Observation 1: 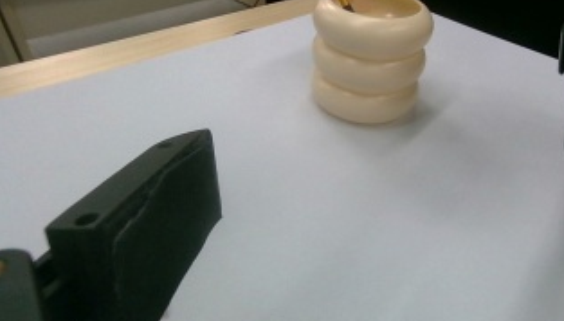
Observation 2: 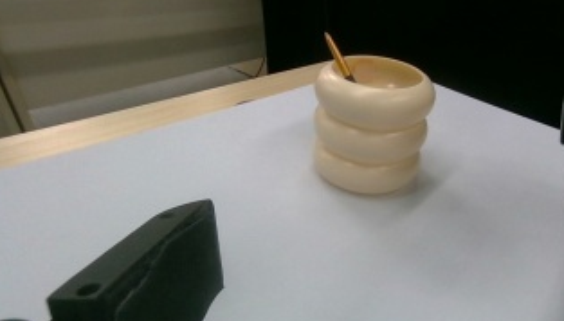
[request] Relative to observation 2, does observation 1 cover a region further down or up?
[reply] down
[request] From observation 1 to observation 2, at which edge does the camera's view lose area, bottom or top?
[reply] bottom
